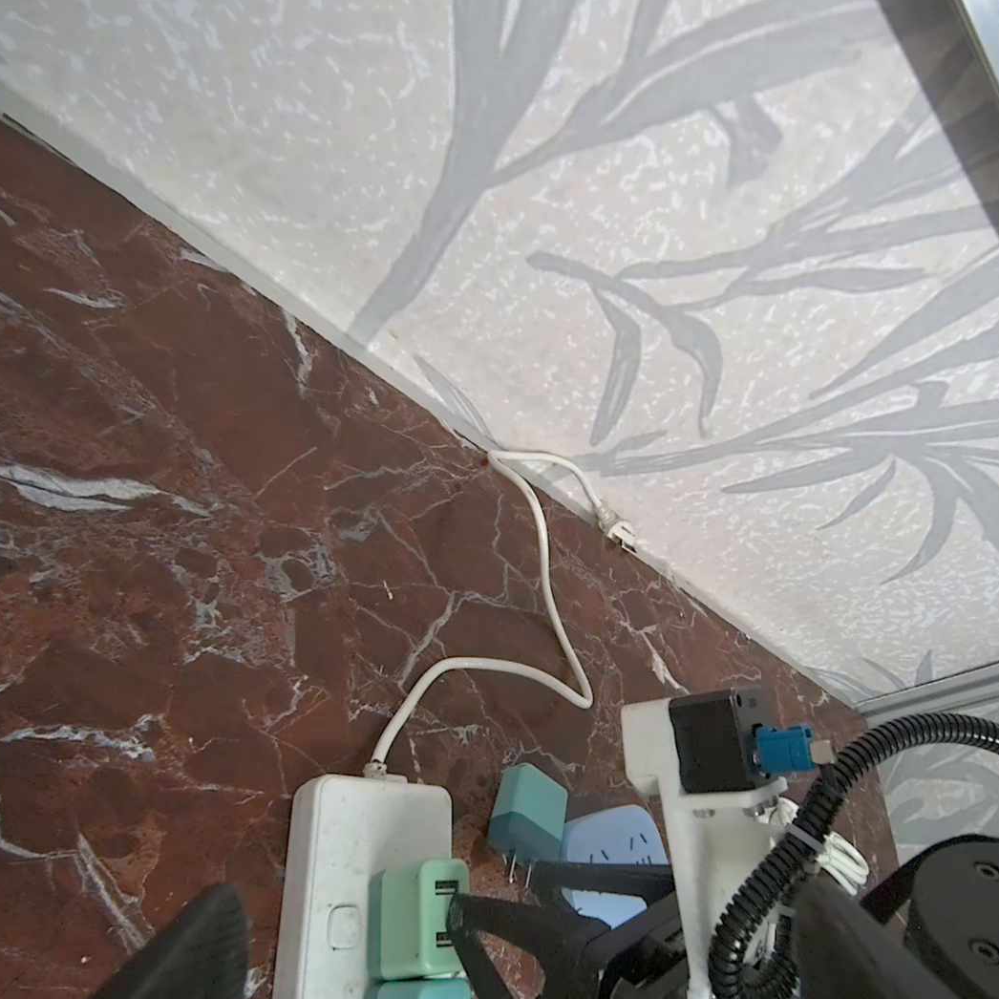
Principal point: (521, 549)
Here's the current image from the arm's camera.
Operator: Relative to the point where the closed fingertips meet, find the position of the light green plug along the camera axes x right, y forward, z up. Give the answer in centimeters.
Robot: (-4.3, 17.2, -8.9)
